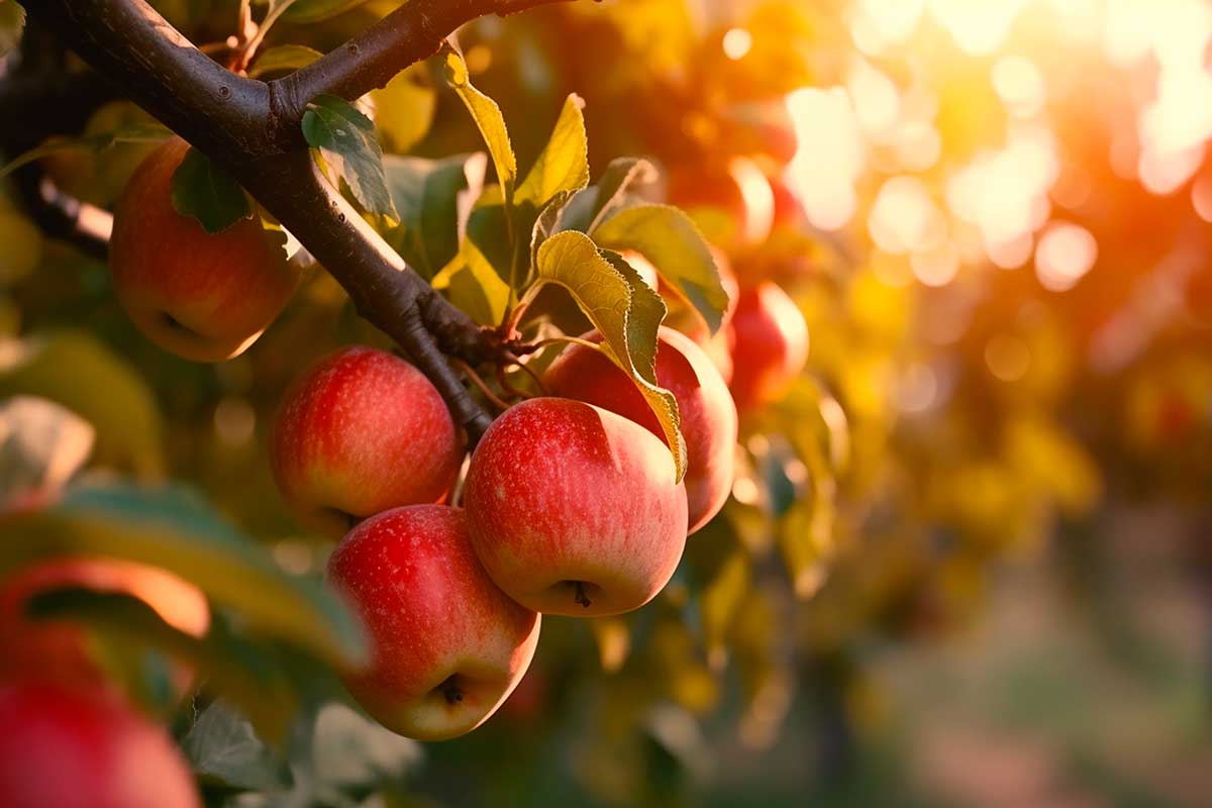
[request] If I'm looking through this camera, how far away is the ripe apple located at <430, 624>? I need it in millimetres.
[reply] approx. 558 millimetres
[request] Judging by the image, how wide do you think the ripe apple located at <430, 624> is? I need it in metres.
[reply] approx. 0.076 metres
